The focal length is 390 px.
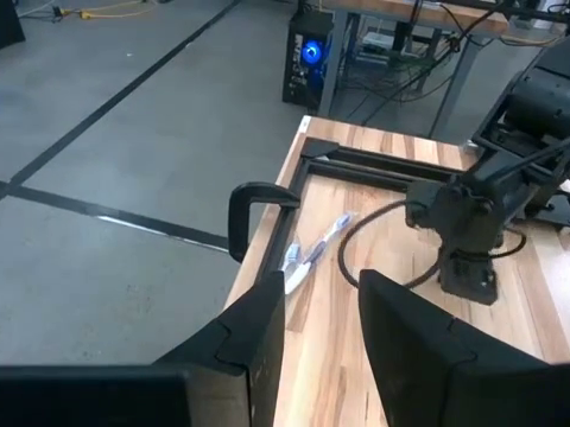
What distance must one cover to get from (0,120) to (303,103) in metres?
1.81

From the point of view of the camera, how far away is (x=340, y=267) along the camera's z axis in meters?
0.50

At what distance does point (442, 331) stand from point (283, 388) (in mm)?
353

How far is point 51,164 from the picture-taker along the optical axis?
1.98 meters

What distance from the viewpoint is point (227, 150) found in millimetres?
2180

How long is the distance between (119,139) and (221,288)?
1.21 metres

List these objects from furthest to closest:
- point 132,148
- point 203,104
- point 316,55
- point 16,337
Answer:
point 203,104 → point 316,55 → point 132,148 → point 16,337

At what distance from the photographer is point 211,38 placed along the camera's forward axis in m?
3.38

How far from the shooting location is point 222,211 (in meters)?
1.81

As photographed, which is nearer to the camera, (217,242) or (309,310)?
(309,310)

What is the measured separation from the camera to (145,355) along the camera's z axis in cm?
128.3

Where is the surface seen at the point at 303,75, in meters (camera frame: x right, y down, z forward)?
(0.117, -0.872, 2.431)

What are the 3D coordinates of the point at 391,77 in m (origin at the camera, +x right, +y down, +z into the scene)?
(0.739, -0.944, 2.662)

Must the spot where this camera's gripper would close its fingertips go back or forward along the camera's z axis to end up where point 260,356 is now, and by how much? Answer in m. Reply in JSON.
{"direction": "back", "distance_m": 0.046}

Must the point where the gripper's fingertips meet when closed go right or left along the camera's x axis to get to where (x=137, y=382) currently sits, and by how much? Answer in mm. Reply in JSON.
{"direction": "left", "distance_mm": 25}

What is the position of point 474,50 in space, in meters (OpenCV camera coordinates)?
(0.796, -0.686, 1.597)

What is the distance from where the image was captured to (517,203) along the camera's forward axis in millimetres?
339

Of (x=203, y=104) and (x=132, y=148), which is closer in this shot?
(x=132, y=148)

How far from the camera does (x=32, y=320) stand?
4.417ft

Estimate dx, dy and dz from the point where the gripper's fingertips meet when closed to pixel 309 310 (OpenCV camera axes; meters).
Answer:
(0.017, 0.094, 0.345)

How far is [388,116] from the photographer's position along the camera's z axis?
90.89 inches

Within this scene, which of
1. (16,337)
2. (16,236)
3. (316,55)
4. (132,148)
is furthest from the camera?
(316,55)

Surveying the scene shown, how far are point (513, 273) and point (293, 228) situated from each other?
310 mm

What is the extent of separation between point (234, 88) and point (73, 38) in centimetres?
153.7

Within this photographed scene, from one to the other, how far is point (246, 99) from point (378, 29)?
1.34 metres

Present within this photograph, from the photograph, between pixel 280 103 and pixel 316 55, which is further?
pixel 280 103

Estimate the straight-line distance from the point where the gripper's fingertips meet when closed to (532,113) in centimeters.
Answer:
31.3
